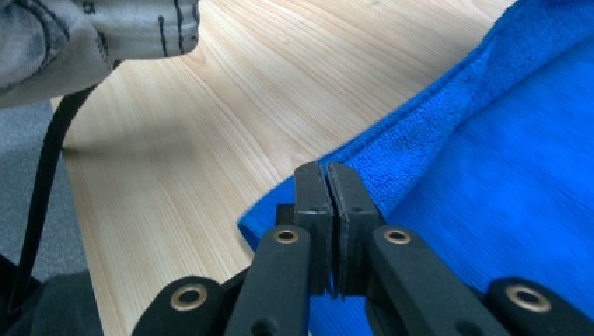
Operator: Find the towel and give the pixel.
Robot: (505, 174)
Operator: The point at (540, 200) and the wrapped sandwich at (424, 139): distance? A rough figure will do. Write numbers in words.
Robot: not visible
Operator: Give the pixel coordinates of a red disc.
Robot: not in the image
